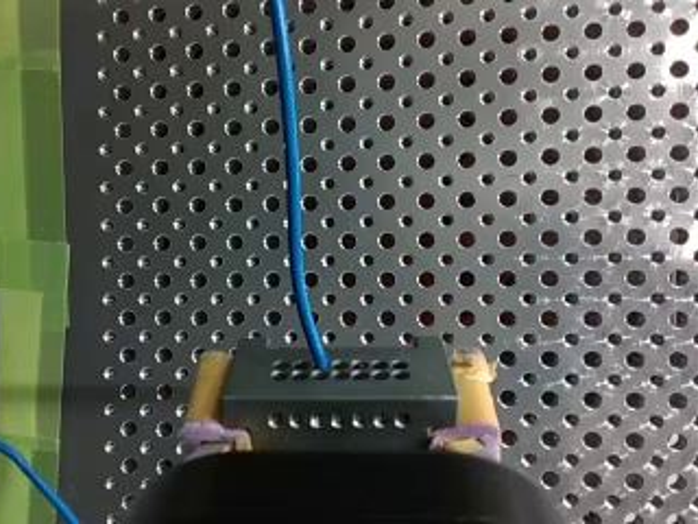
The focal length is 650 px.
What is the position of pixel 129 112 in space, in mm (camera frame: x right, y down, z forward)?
(-114, -78, 343)

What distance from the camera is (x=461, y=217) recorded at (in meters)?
0.328

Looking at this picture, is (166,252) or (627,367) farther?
(166,252)

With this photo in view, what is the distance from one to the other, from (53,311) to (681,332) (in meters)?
0.317

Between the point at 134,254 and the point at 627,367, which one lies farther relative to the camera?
the point at 134,254

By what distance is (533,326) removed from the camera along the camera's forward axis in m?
0.325

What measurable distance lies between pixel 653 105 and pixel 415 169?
0.378ft

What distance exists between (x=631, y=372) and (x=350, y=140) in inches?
6.99

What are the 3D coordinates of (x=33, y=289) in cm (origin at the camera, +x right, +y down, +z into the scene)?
(-16.9, 1.5, 34.9)

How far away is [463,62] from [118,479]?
27.7cm

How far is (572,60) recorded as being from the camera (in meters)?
0.323

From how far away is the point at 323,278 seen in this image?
334 mm

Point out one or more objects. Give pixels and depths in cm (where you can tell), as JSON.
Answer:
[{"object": "connector", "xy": [334, 400]}, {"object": "table", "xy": [576, 217], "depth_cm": 32.5}, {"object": "cable", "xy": [293, 186]}]

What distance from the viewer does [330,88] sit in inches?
13.11

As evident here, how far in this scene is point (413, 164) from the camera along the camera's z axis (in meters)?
0.330

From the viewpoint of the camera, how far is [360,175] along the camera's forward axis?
1.091ft

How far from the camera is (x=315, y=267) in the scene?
33.4cm
